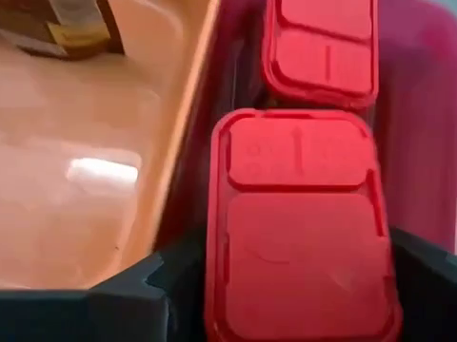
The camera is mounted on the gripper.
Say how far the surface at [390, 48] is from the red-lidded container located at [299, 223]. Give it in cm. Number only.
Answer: 15.8
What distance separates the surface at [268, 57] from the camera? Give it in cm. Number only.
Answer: 11.6
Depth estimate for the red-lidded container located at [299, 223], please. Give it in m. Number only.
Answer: 0.075
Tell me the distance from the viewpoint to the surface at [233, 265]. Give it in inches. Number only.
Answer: 2.8
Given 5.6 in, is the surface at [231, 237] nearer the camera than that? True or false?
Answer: True
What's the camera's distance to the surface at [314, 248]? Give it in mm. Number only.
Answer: 73
